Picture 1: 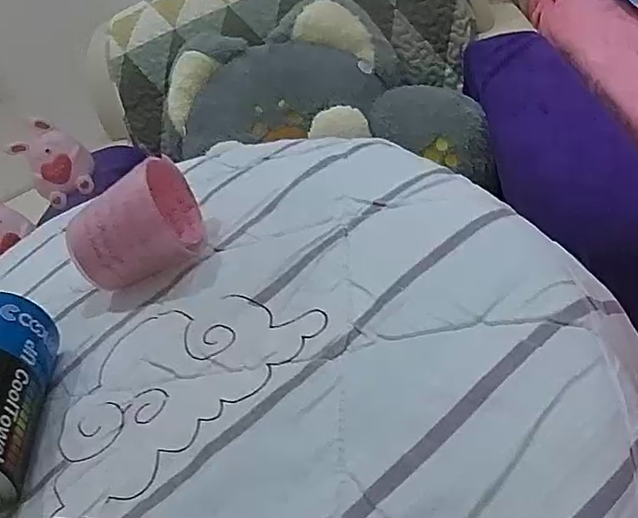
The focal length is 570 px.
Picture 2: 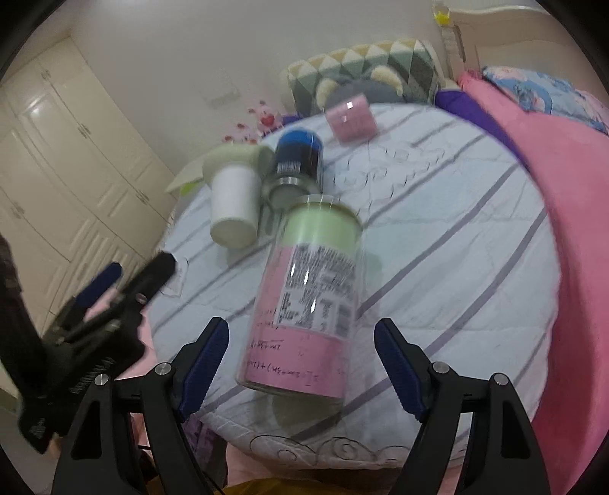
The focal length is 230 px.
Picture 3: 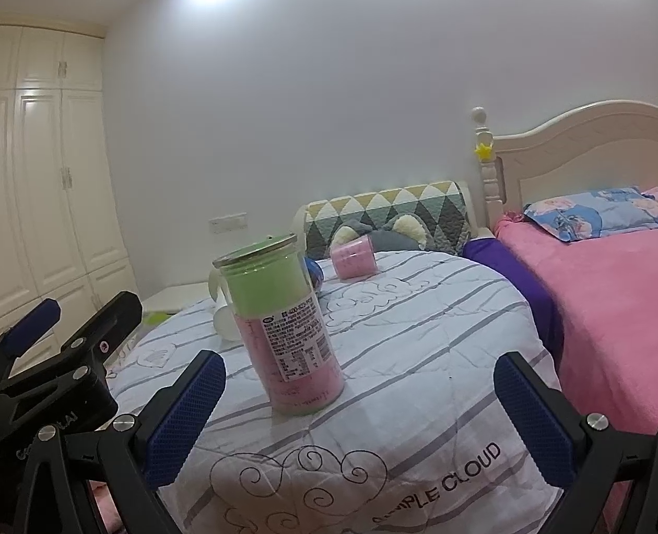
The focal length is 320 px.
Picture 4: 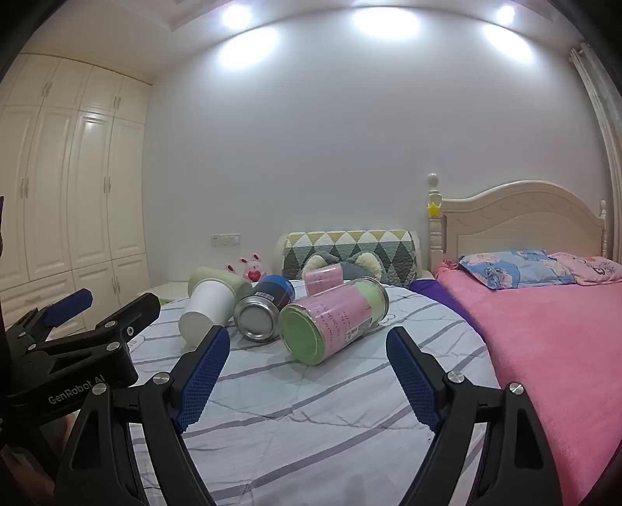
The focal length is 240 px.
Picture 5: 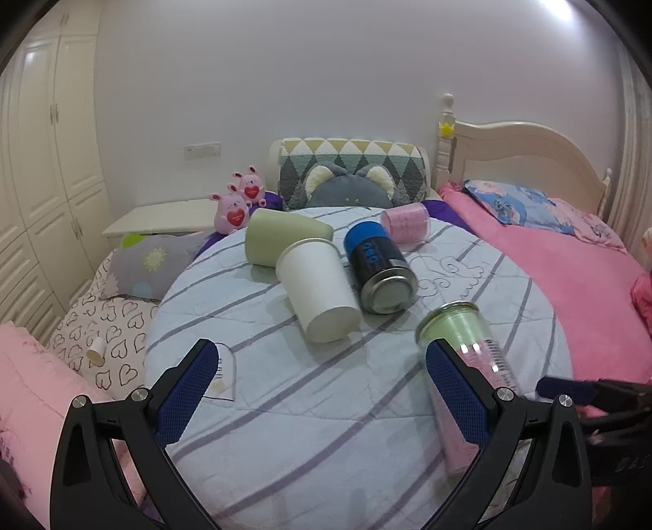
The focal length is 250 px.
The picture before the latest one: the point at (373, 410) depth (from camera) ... 151 millimeters
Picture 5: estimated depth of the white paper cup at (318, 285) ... 223 millimeters
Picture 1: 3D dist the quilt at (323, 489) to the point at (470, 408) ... 60 millimeters
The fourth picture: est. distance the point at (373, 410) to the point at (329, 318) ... 98 millimeters
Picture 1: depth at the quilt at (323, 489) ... 186 millimeters
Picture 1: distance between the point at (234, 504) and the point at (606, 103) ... 695 millimeters
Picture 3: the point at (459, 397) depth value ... 210 millimeters
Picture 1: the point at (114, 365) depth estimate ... 286 millimeters
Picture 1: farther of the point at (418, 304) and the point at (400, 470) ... the point at (418, 304)
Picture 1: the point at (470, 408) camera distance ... 193 millimeters
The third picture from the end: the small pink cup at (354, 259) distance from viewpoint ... 526 millimeters
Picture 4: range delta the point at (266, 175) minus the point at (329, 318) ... 1153 millimeters
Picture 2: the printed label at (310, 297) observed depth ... 126 millimeters
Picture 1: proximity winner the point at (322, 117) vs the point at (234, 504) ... the point at (234, 504)
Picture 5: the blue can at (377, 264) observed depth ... 251 millimeters
